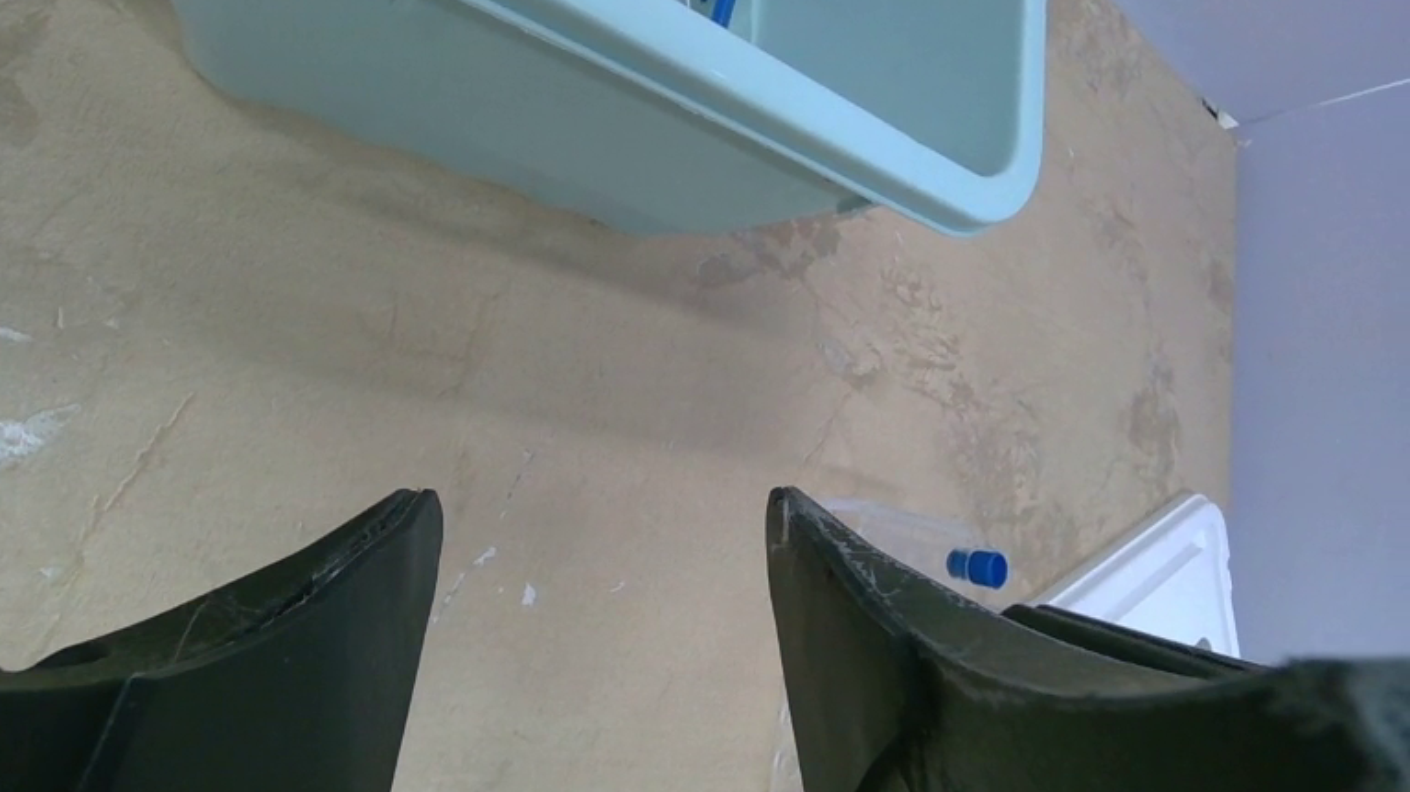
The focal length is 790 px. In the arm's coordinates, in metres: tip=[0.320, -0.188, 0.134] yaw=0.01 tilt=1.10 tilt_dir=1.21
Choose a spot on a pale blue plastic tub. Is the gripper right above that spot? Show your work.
Pale blue plastic tub: at (460, 39)
Where the gripper would land: (387, 497)
Error right in the image ≈ -0.025 m (measured in the arm's xy plane; from this camera angle, the point appears right of the landing spot)
Error up in the image ≈ 0.093 m
Image right, in the arm's axes = (cos(yaw), sin(yaw)) = (cos(0.01), sin(0.01)) = (1.000, 0.010)
Image up, in the arm's axes = (-sin(yaw), cos(yaw)) = (-0.010, 1.000)
Move = error right · image right + error up · image up = -0.025 · (1.000, 0.010) + 0.093 · (-0.010, 1.000) = (-0.026, 0.093) m
Goal = tip + move = (0.320, -0.188) + (-0.026, 0.093) = (0.294, -0.095) m
Distance to move = √((-0.026)² + 0.093²) = 0.097 m
Lined up (within 0.02 m)? 0.097 ≥ 0.02, so no
